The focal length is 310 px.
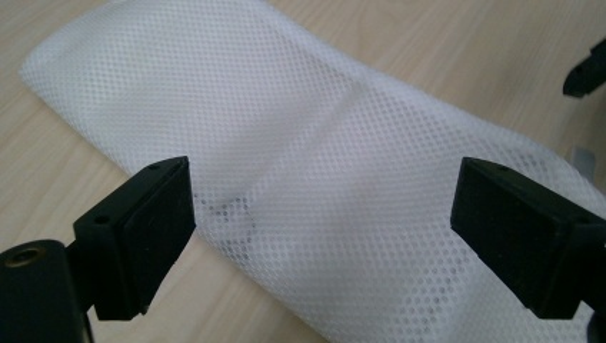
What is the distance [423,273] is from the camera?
0.538 feet

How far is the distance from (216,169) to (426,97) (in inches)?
5.74

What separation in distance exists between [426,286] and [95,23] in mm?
286

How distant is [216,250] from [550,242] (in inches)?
6.25

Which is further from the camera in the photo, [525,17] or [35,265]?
[525,17]

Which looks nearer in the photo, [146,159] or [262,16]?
[146,159]

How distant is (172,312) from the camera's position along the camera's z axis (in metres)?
0.17

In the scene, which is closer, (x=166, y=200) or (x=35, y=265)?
(x=35, y=265)

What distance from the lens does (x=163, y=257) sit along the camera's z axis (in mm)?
79

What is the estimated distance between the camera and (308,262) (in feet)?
0.55

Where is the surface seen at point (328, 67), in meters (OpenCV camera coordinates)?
(0.019, -0.073, 0.219)

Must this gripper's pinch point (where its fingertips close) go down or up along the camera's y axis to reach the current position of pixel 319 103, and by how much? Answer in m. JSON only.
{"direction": "up", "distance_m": 0.053}

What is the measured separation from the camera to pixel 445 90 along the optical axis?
213 millimetres

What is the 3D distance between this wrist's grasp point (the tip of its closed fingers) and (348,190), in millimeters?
77

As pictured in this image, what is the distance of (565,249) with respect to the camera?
0.06 metres

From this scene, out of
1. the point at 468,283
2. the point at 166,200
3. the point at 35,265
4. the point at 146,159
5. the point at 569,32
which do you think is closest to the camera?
the point at 35,265

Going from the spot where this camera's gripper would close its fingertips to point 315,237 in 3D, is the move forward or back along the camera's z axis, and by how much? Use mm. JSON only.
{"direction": "forward", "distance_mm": 60}

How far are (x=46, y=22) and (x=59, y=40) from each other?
4.8 centimetres

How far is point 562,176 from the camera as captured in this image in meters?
0.17

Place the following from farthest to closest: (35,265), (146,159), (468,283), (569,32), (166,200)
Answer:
(569,32)
(146,159)
(468,283)
(166,200)
(35,265)

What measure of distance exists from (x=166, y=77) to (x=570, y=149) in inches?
10.84

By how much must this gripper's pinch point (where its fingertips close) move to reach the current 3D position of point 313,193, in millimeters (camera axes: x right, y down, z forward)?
(-3, 7, 74)

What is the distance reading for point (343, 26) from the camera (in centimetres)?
23.7

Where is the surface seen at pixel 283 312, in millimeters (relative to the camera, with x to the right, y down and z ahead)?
(-10, 78, 169)

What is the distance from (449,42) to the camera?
229mm

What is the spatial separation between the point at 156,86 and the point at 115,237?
0.19 metres

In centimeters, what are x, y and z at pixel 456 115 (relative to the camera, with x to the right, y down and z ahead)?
(10.2, -3.7, 20.3)
